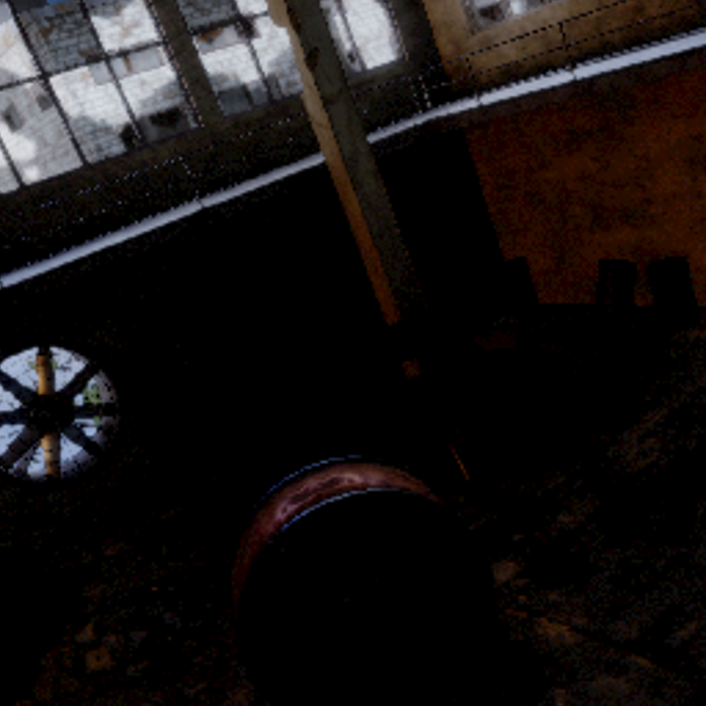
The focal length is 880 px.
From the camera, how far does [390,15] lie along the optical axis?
15.9 m

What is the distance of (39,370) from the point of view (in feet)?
43.7

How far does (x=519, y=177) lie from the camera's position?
1596cm

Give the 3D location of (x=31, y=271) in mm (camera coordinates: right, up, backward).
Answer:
(-3822, 950, -11463)

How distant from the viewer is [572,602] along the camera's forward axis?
7.78 meters

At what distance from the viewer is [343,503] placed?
6.72 meters

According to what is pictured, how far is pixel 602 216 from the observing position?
14655 millimetres

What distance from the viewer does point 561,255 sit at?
52.2 feet

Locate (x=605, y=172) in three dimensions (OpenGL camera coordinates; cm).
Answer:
(416, 293, -1419)

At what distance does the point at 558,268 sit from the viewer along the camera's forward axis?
16134 millimetres

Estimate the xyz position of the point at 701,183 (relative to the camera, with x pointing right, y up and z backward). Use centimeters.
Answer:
(520, 251, -1270)

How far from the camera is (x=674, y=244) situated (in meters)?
13.6
